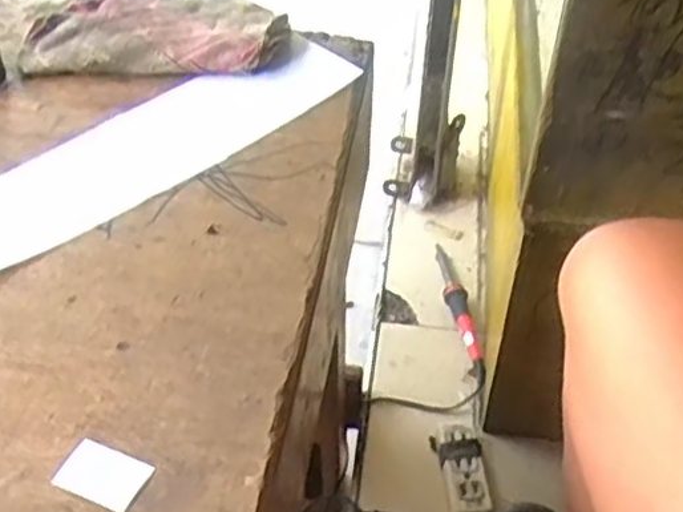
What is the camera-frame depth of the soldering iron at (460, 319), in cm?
101.5
